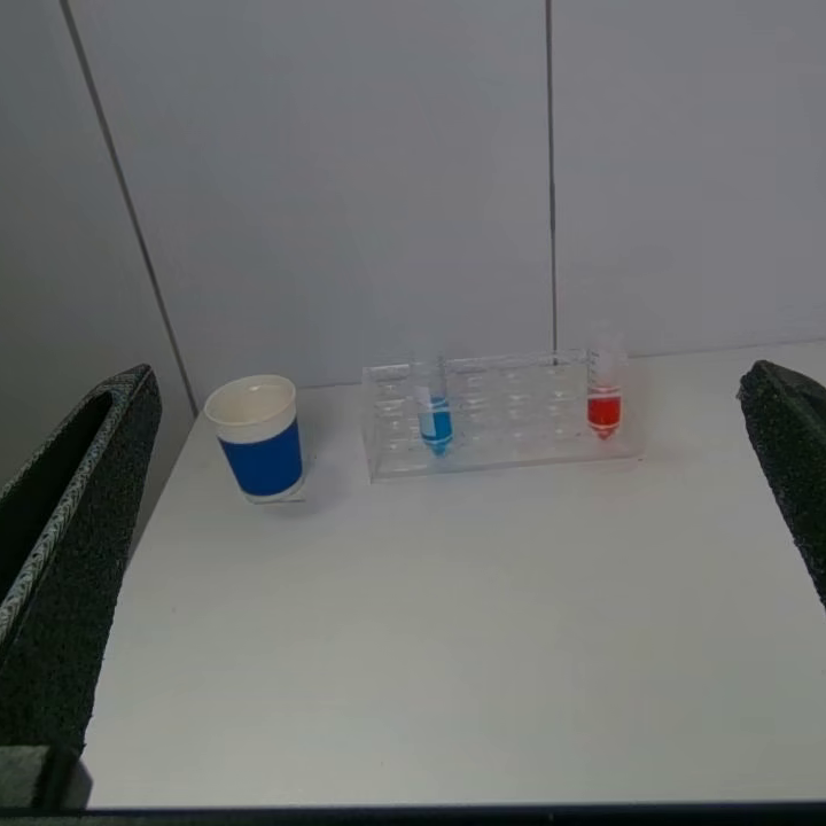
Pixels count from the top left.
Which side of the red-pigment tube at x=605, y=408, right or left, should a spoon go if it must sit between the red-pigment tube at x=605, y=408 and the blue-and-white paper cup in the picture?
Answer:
left
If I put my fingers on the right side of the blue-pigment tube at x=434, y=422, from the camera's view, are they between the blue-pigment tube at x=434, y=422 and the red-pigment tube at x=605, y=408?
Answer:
yes
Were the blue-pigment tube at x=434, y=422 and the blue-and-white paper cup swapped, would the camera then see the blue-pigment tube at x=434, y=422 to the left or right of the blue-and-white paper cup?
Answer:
left
